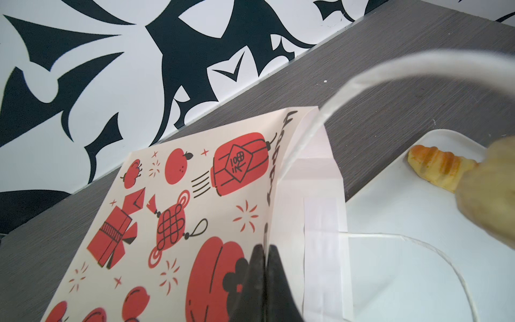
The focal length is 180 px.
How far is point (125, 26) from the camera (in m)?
0.285
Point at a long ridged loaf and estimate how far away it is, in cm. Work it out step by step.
Position in the image: (437, 167)
Edges: (434, 184), (445, 152)
Size in the image = √((445 - 434)² + (184 - 152)²) = 34 px
True size ≈ 4.5 cm
Depth = focal length × true size / size in the image = 180 × 4.5 / 34 = 23.8 cm
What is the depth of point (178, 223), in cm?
15.5
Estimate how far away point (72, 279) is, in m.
0.191
